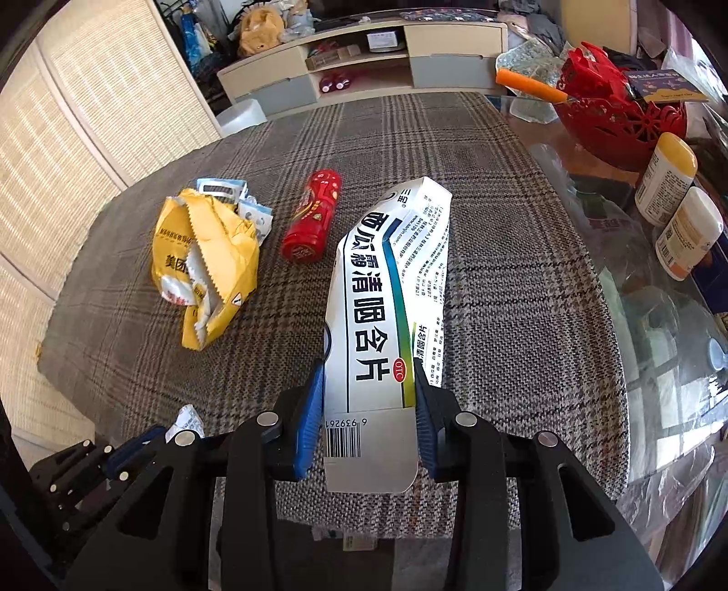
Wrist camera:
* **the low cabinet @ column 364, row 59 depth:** 1006 mm.
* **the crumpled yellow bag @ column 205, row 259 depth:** 154 mm.
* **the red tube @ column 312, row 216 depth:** 206 mm.
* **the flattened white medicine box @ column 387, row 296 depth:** 123 mm.
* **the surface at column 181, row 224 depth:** 163 mm.
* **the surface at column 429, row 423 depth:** 79 mm.
